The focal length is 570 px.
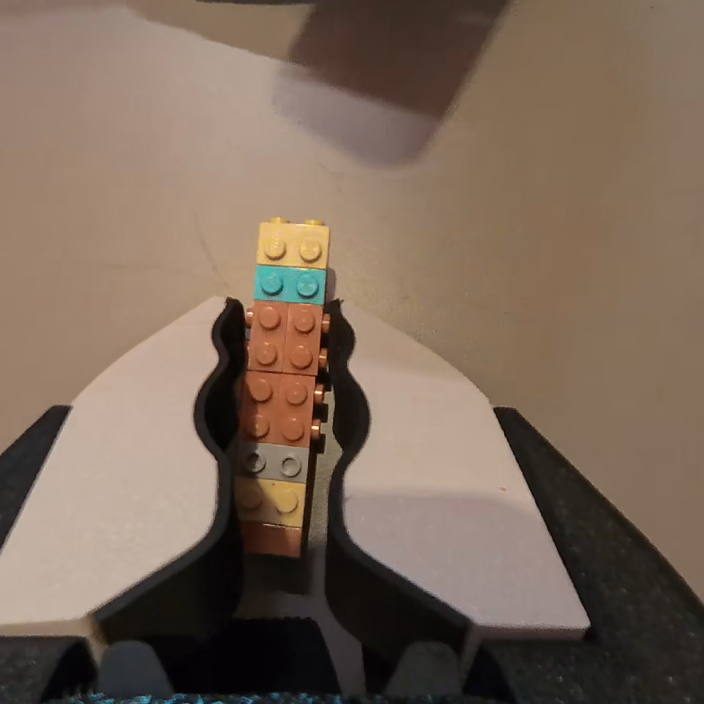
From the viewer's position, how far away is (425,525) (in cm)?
7.5

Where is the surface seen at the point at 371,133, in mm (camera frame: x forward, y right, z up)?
(159, 4, 60)

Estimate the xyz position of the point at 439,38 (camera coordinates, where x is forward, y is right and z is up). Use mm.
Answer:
(164, 23, 88)

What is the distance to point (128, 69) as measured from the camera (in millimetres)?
160

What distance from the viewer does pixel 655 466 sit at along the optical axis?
146mm

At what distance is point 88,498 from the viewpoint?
72 mm

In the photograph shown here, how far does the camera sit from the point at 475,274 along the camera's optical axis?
0.15m

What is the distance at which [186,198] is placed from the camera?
0.504 feet

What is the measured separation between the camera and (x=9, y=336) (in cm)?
14.5

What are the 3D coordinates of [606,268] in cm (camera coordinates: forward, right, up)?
(15.4, 6.3, 2.1)

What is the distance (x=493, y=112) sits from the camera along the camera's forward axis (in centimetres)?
16.1

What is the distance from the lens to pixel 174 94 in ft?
0.52
